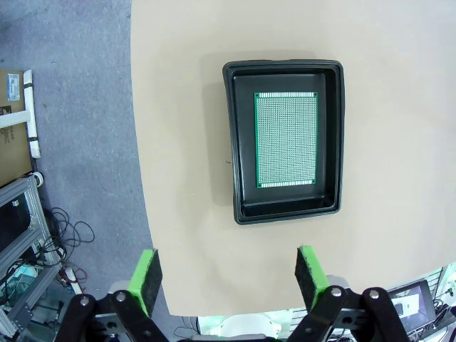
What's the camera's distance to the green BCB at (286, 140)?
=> About 31.2 cm.
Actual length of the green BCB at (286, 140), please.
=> Looks like 11.9 cm.
